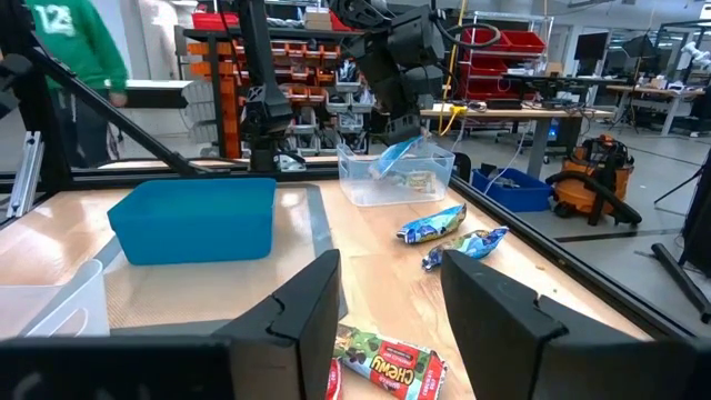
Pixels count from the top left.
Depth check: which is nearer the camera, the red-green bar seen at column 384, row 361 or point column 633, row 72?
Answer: the red-green bar seen at column 384, row 361
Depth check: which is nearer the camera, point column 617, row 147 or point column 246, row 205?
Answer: point column 246, row 205
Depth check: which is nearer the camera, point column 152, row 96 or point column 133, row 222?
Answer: point column 133, row 222
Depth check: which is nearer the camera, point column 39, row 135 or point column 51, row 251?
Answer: point column 51, row 251
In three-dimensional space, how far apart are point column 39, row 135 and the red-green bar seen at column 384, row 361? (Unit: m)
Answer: 0.677 meters
